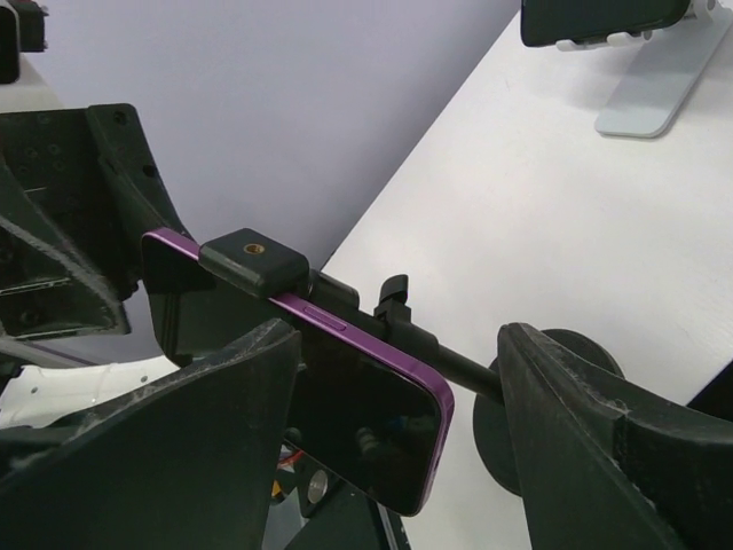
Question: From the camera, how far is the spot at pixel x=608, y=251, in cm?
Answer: Its depth is about 33.9 cm.

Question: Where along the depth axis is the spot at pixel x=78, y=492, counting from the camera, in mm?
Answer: Its depth is about 54 mm.

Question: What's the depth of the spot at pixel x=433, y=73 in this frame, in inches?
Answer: It's roughly 26.6 in from the lens.

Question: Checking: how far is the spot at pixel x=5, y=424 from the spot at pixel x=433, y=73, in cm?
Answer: Looks like 63.4 cm.

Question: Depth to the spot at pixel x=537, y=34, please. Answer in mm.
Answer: Maybe 376 mm.

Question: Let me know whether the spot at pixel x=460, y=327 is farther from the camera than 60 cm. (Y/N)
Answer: N

